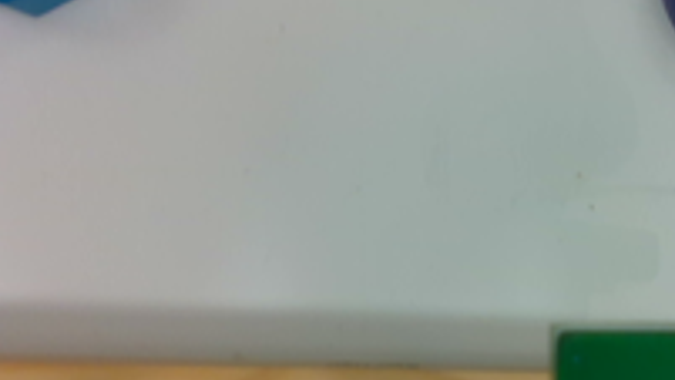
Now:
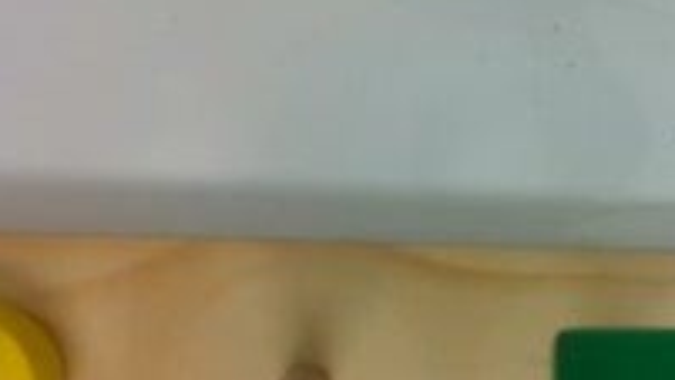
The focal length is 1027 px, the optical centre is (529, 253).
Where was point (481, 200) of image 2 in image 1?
[513, 324]
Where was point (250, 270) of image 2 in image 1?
out of view
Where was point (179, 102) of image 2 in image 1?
[252, 242]
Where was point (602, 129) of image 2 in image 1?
[618, 263]
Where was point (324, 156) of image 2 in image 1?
[376, 287]
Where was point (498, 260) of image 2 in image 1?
out of view
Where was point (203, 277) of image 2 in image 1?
out of view
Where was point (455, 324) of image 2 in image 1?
out of view
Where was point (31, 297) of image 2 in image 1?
out of view
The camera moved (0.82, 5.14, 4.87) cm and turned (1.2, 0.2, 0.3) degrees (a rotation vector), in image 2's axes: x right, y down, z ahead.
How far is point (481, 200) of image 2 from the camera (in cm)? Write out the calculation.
Match in image 1: (513, 324)
Lens distortion: small
With the camera's turn undone = (513, 324) rotated by (-1.2, -0.2, -0.3) degrees = (510, 346)
Disparity in y = 346 - 200 = 146 px
Pixels from centre = 346 - 253 = 93 px
Depth = (focal length × move down - pixels from centre × move ahead) / disparity = (1027 × 5.14 - 93 × 4.87) / 146 = (5278.78 - 452.91) / 146 = 4825.87 / 146 = 33.1 cm
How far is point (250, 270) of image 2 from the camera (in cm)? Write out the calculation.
Match in image 1: out of view, so can't triangulate
Depth by eye ≈ 30.8 cm
